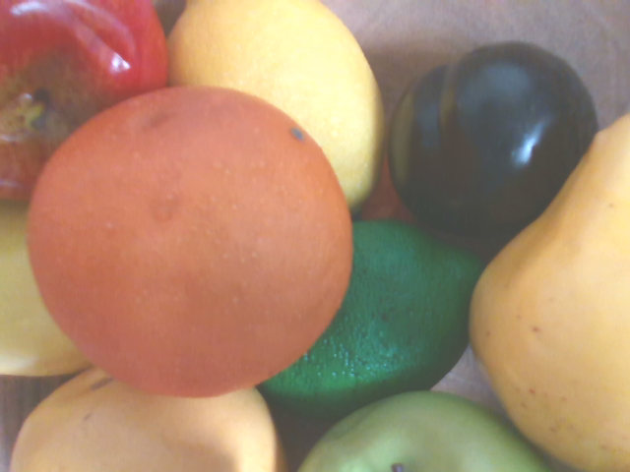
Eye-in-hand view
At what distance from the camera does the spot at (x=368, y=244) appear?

17.9 centimetres

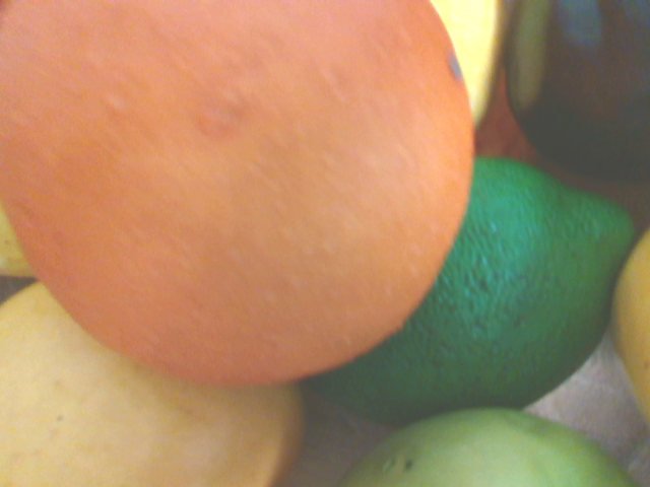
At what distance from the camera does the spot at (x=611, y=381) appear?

16.2 centimetres

